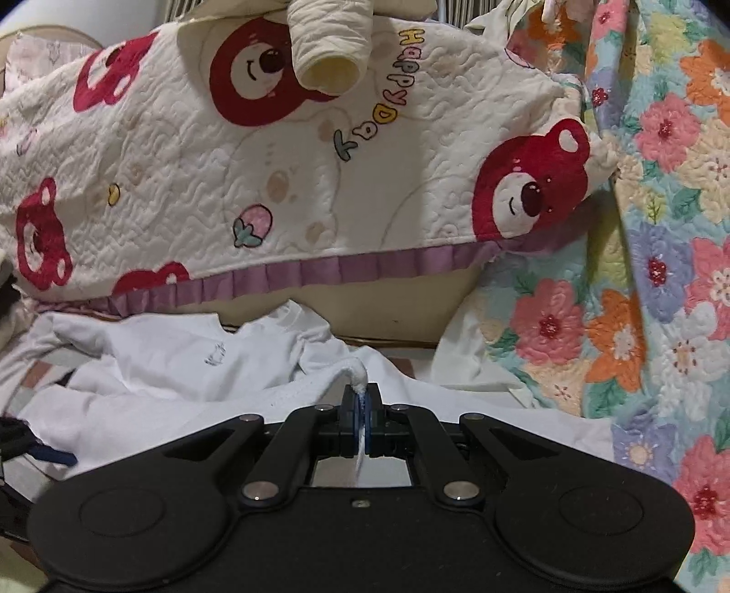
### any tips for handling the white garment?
Grip it lightly and lift slowly so the soft fabric doesn't slip, stretch or bunch up.

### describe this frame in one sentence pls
A black two-finger gripper works on white clothing in front of a sofa or bed draped with a bear-print quilted cover, with a colourful floral quilted fabric on the right.

### Distance of the cream quilted cover at (283, 174) from the lens? Give it in m.
It's about 0.478 m away.

### Give me the depth of the point at (267, 100). Give it in m.
It's about 0.429 m away.

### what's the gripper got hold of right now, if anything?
It's pinching a raised fold of white fabric between its black fingers.

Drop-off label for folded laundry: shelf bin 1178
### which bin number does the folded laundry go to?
Bin 1178

### Work out whether the point at (208, 369) or the purple frill at (320, 272) is the more distant one.
The farther one is the purple frill at (320, 272).

### If you measured straight from the purple frill at (320, 272) to the cream quilted cover at (283, 174) with a ruler, what would you get? Give it in m.
About 0.165 m.

